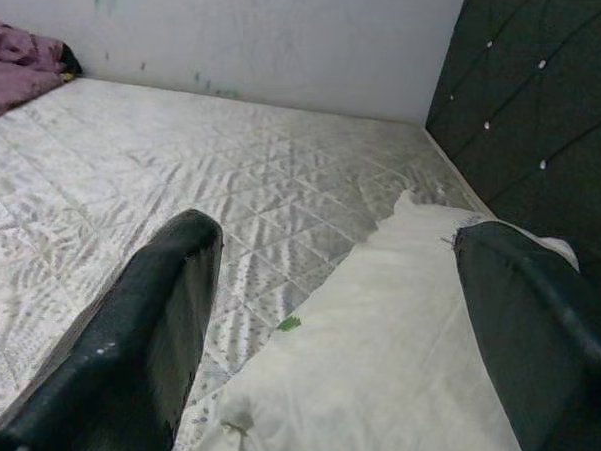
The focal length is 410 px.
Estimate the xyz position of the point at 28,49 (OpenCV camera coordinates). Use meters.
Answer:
(-0.860, -0.557, 1.291)

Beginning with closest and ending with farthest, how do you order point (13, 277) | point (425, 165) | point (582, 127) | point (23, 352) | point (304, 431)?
1. point (304, 431)
2. point (23, 352)
3. point (13, 277)
4. point (582, 127)
5. point (425, 165)

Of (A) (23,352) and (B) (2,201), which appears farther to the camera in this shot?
(B) (2,201)

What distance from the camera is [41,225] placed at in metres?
0.734

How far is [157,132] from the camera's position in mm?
1129

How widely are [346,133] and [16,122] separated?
36.46 inches

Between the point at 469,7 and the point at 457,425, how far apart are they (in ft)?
4.220

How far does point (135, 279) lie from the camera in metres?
0.069

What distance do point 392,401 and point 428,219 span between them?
0.356 metres

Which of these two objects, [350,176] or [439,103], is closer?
[350,176]

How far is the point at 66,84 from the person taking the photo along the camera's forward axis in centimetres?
132.9

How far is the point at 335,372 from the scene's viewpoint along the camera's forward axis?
400 millimetres

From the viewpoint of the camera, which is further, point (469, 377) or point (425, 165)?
point (425, 165)

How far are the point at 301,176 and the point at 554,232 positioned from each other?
56.8 centimetres

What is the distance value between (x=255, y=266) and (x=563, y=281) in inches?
26.41

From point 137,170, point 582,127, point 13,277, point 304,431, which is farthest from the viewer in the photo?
point 137,170

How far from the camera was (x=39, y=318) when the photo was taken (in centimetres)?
57.0

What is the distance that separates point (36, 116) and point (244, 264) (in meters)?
0.811

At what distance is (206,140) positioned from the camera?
1.131 meters

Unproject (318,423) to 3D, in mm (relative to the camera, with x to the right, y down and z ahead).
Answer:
(16, 179, 373)

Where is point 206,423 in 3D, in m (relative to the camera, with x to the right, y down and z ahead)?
(-0.110, 0.232, 0.485)

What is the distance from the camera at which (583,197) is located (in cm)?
73.4

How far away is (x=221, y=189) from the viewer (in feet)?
3.020
